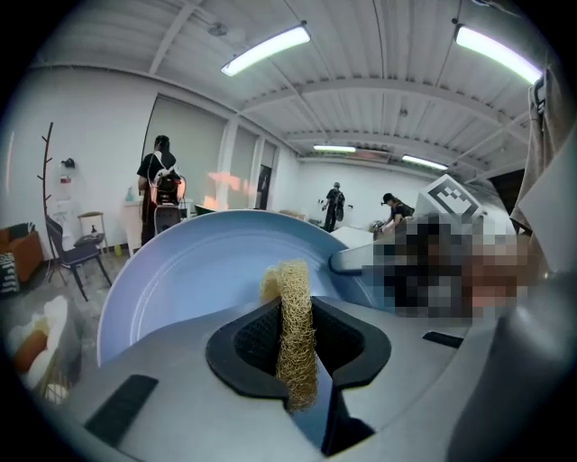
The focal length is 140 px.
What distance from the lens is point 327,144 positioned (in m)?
3.476

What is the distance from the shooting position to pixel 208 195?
261.7cm

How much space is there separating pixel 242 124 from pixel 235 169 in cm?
110.8

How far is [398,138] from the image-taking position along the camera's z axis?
2308mm

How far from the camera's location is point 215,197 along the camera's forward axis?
109.65 inches

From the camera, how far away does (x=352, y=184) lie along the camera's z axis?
4.319 metres

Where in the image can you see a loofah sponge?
(290, 297)

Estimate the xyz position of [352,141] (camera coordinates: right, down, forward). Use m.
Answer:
(1.492, -2.240, 2.911)

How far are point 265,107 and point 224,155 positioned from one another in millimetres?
1381

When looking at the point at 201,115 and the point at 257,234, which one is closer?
the point at 257,234

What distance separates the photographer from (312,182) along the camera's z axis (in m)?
4.984

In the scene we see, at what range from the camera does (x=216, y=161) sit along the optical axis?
257.0cm

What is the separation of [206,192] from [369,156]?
446.0 centimetres

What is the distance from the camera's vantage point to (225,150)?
2.561 meters

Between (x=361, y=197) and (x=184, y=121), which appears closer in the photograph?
(x=184, y=121)

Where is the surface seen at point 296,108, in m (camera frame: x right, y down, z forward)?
(0.057, -2.562, 2.310)

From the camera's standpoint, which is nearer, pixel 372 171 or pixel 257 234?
pixel 257 234

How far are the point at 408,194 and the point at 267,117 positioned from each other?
4.638 m
